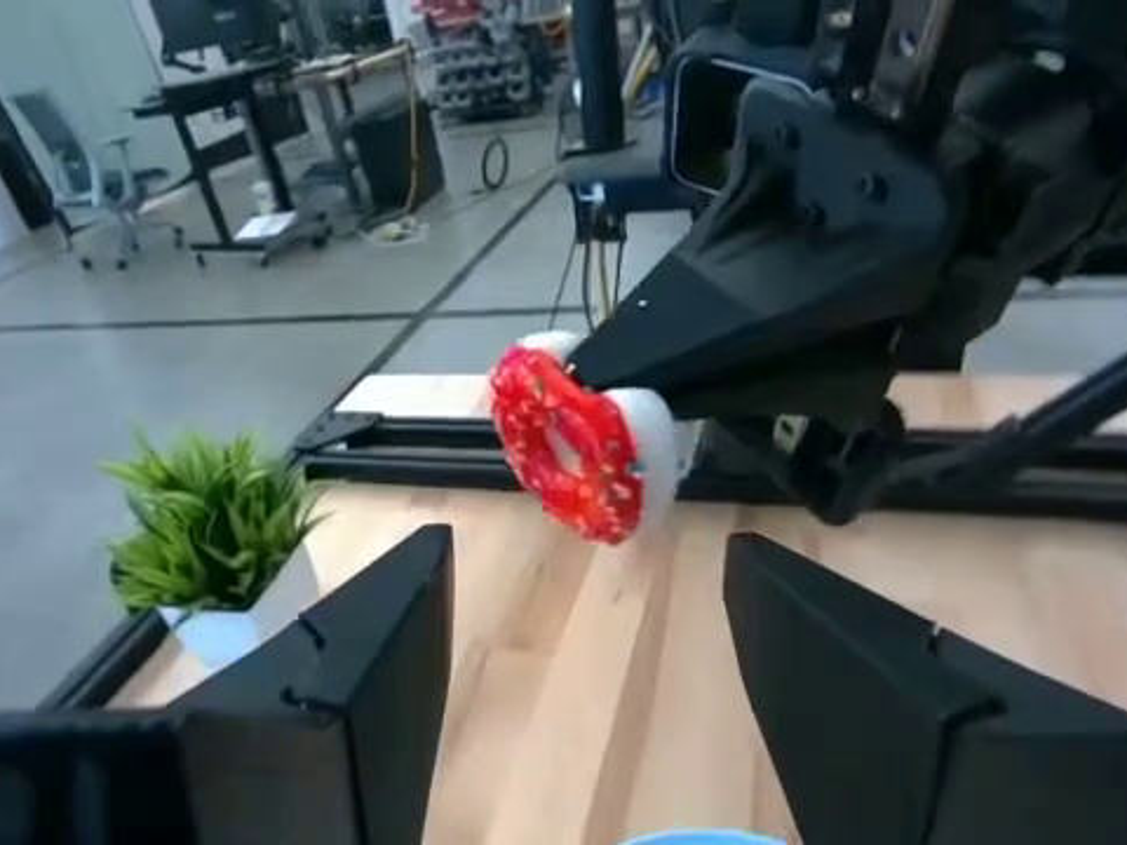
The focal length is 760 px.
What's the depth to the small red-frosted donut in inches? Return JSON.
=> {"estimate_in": 6.2}
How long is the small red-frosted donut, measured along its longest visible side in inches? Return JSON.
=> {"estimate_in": 1.9}
